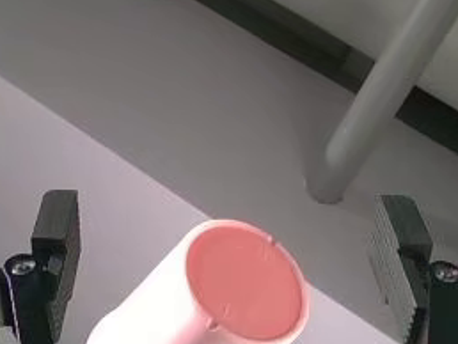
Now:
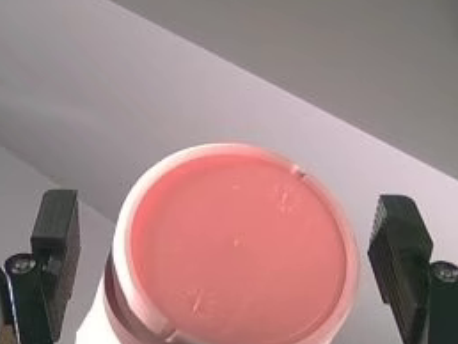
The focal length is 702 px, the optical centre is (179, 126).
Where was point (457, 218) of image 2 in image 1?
hidden
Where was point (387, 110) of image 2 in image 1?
[242, 209]
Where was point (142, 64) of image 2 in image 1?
[25, 142]
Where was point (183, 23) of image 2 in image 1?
[73, 112]
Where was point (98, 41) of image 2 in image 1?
out of view
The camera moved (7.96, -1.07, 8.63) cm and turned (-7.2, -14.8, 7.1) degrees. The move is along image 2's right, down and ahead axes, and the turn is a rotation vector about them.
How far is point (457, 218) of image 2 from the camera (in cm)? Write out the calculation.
Match in image 1: hidden, so can't triangulate
Depth ≈ 65.5 cm
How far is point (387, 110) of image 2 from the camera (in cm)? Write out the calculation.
Match in image 1: (242, 209)
Lens distortion: small
Corrected for the turn = (242, 209) rotated by (7.2, 14.8, -7.1) degrees = (437, 102)
Parallax in x = 437 - 387 = 50 px
Pixels from centre = 437 - 179 = 258 px
Depth = (focal length · move right - pixels from centre · move ahead) / parallax = (702 · 7.96 - 258 · 8.63) / 50 = (5587.92 - 2226.54) / 50 = 3361.38 / 50 = 67.2 cm
